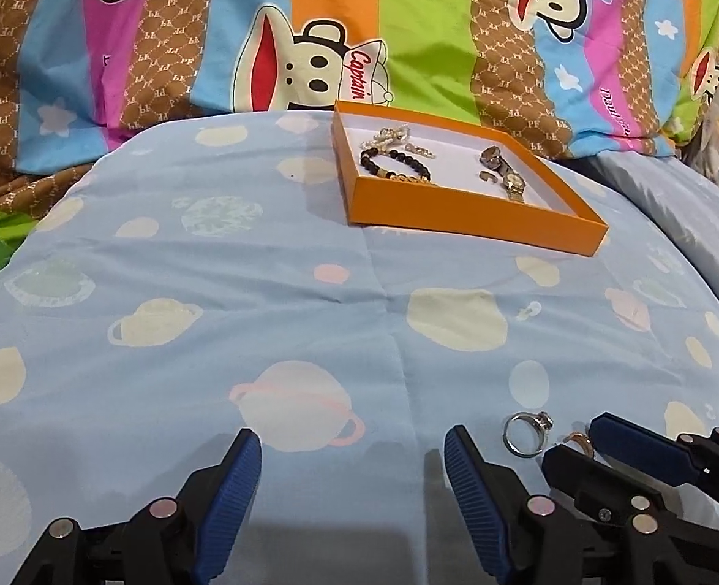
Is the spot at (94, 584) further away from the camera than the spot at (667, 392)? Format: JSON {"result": false}
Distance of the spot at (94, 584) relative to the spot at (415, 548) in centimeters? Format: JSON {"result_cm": 9.8}
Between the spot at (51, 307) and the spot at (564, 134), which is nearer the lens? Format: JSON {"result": "spot at (51, 307)"}
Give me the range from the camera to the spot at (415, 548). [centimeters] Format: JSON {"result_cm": 10.3}
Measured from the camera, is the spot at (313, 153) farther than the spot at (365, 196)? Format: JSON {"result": true}
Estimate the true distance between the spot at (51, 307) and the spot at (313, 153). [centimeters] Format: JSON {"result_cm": 23.9}
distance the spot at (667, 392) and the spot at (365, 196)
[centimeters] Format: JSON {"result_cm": 22.8}
